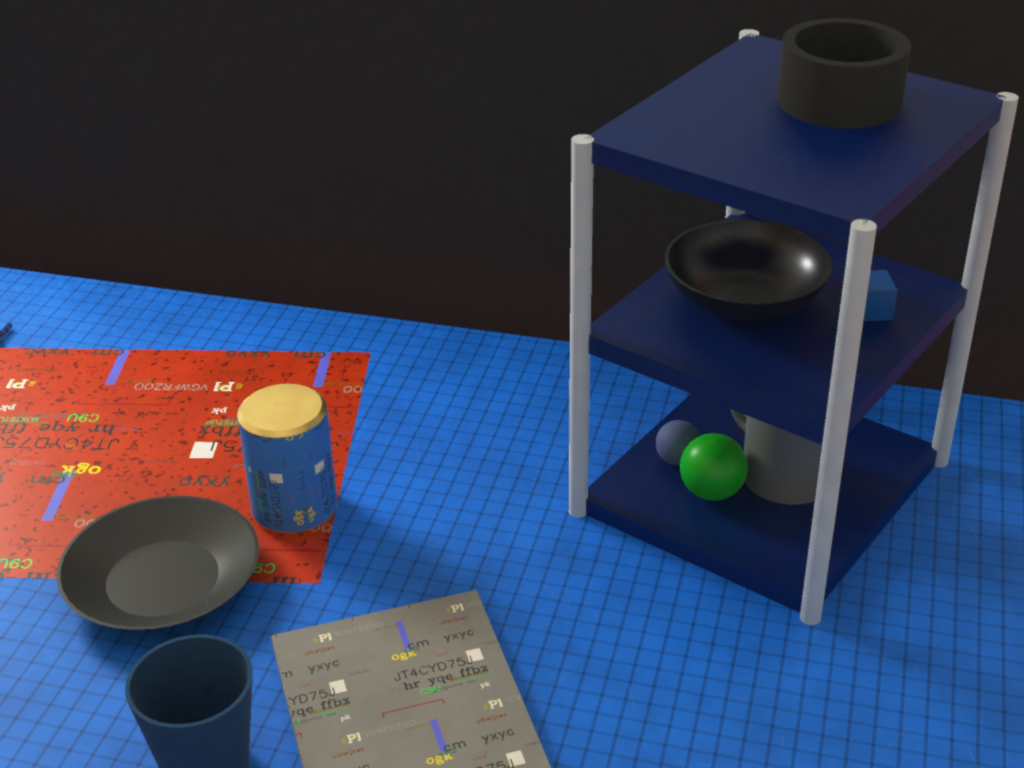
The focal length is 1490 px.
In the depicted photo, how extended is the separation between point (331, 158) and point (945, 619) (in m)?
0.791

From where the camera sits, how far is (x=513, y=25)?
56.61 inches

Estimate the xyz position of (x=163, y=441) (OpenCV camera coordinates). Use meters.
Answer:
(-0.323, 0.053, 1.379)

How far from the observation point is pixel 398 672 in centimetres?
112.0

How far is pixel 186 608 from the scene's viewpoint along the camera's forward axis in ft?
3.907

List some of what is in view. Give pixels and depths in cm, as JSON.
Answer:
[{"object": "plate", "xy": [157, 562], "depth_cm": 123.6}]

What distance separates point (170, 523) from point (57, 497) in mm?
123

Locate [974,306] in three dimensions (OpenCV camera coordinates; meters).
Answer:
(0.383, -0.064, 1.233)

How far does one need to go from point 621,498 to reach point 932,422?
1.060 feet

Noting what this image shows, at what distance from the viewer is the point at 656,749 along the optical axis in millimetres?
1070

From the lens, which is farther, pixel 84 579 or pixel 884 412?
pixel 884 412

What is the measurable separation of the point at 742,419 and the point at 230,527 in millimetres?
453

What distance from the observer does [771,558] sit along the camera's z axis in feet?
3.967

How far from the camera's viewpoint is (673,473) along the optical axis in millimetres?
1301

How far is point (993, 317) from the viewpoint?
148.2 cm

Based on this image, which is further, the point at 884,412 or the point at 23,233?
the point at 23,233

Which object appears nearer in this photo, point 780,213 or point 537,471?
point 780,213

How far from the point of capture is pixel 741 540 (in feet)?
4.028
